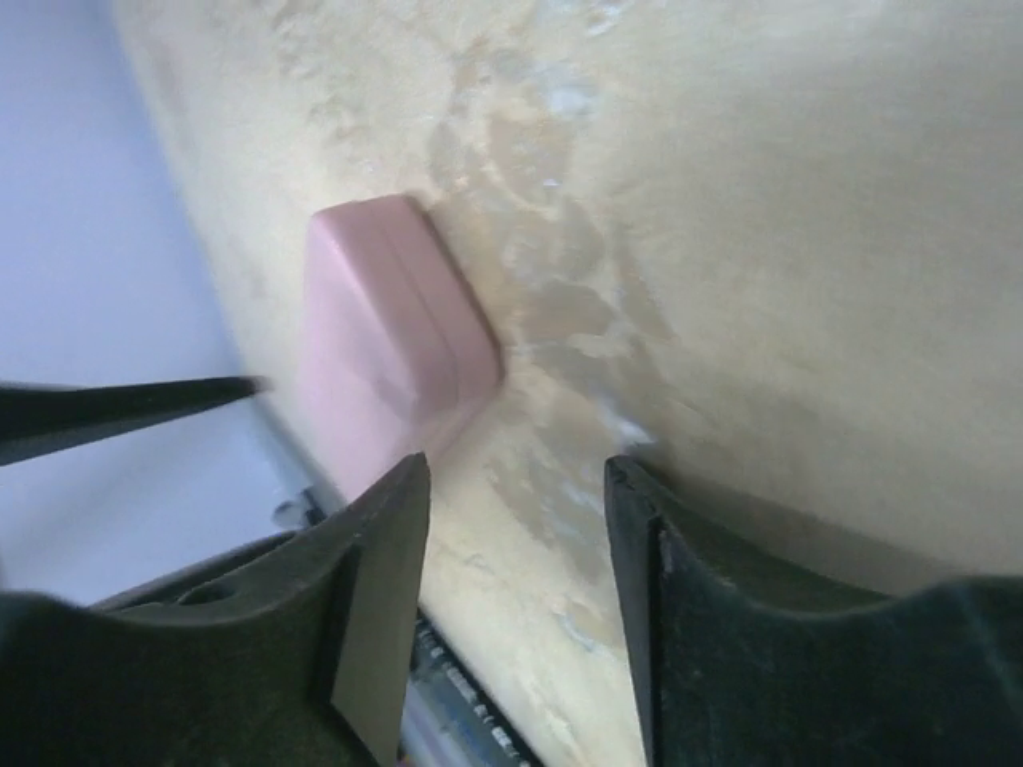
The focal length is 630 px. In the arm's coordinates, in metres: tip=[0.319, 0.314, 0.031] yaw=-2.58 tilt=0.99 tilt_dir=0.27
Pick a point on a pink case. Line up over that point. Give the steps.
Pink case: pixel (400, 363)
Going straight down, the gripper lands at: (576, 430)
Offset right in the picture ≈ -0.037 m
Offset up in the picture ≈ 0.011 m
Picture right, in the arm's axes = (cos(yaw), sin(yaw)) = (cos(-2.58), sin(-2.58)) = (-0.846, -0.533)
Picture up, in the arm's axes = (-sin(yaw), cos(yaw)) = (0.533, -0.846)
Move = offset right × picture right + offset up × picture up = -0.037 × (-0.846, -0.533) + 0.011 × (0.533, -0.846) = (0.037, 0.010) m
Goal = tip + move = (0.319, 0.314) + (0.037, 0.010) = (0.356, 0.324) m
Length of the move = √(0.037² + 0.010²) = 0.038 m
Lined up to begin with (within 0.02 m)? 0.038 ≥ 0.02, so no
